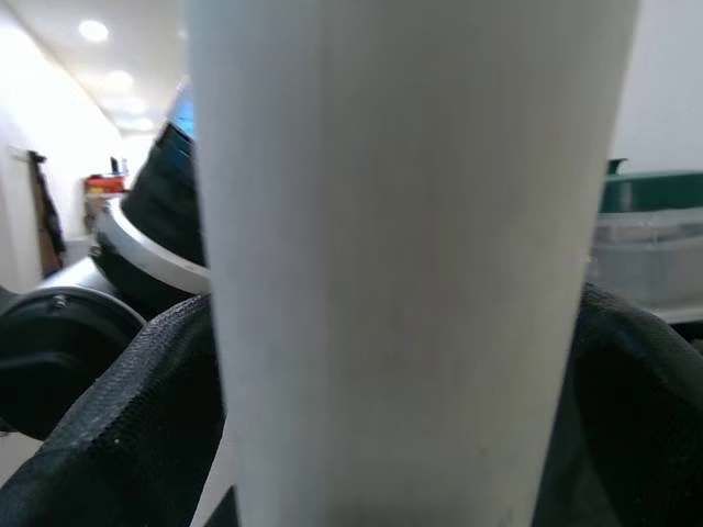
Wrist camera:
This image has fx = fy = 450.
nearer of pixel x=63, y=369 and pixel x=519, y=484:
pixel x=519, y=484
pixel x=253, y=457 ↔ pixel x=194, y=348 distance (mm):
18
3D dist pixel x=256, y=291 to pixel x=519, y=484 (mm):
50
3D dist pixel x=338, y=417 to pixel x=63, y=369 (mm):
155
depth to pixel x=253, y=457 (mm):
64
camera-to-pixel x=338, y=417 distance (mm):
55
